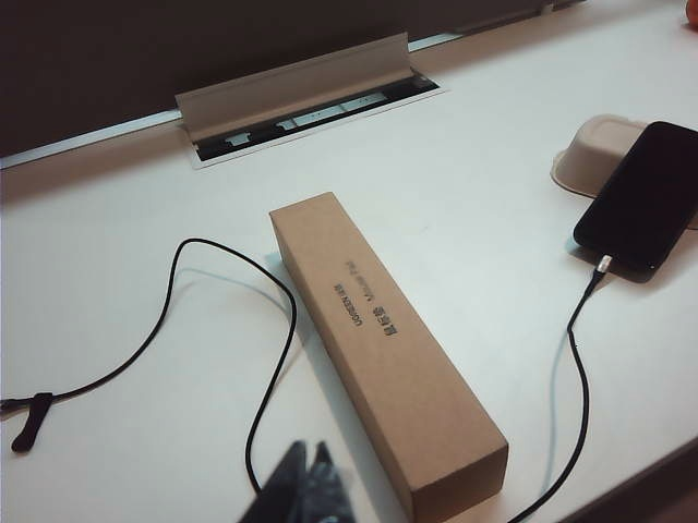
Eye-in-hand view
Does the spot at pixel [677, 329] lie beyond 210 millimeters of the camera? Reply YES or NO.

YES

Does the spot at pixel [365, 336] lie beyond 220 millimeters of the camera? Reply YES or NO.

YES

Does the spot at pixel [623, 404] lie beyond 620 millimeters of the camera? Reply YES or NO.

NO

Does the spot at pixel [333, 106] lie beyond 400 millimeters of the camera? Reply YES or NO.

YES

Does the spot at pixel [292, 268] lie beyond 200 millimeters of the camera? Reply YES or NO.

YES

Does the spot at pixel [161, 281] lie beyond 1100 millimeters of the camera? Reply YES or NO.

NO

